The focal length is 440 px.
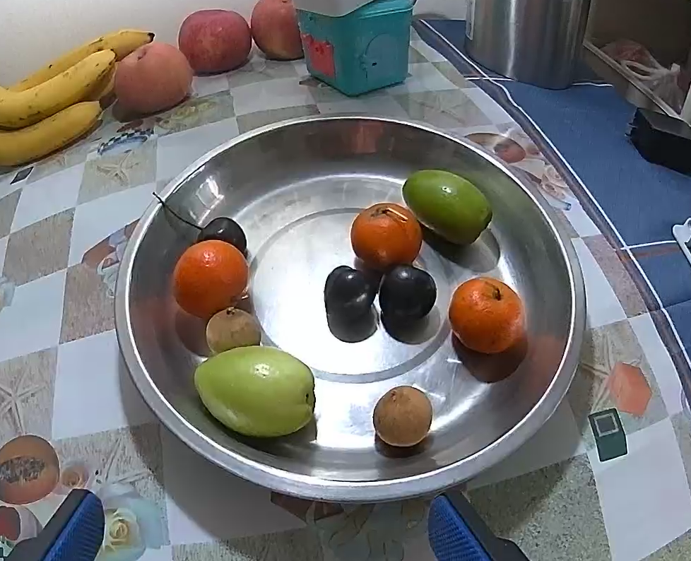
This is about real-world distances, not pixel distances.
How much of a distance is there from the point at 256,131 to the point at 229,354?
0.161 m

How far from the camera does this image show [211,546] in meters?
0.154

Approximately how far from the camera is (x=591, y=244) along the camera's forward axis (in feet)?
0.847

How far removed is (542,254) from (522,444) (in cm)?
11.3

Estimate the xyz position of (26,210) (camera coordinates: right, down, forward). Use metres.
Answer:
(-0.263, -0.076, 0.295)

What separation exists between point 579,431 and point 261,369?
158mm

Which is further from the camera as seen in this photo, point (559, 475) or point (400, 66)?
point (400, 66)

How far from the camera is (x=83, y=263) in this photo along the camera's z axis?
0.255 m

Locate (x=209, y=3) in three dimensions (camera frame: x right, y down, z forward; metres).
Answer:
(-0.134, -0.334, 0.417)

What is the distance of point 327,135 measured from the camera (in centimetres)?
28.1

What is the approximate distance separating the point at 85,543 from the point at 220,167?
0.757 feet

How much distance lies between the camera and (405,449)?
178mm

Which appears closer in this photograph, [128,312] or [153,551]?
[153,551]

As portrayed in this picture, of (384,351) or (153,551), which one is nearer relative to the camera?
(153,551)

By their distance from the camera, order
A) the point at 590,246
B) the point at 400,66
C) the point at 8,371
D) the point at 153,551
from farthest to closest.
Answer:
1. the point at 400,66
2. the point at 590,246
3. the point at 8,371
4. the point at 153,551

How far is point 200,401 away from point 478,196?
0.595ft

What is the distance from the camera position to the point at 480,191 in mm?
260

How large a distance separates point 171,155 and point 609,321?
0.327 m

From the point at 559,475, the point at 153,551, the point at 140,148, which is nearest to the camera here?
the point at 153,551

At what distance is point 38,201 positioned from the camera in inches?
11.81

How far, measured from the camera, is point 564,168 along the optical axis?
0.307 meters

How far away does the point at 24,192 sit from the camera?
0.311 m

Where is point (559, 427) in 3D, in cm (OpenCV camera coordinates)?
(10.8, 6.5, 18.7)
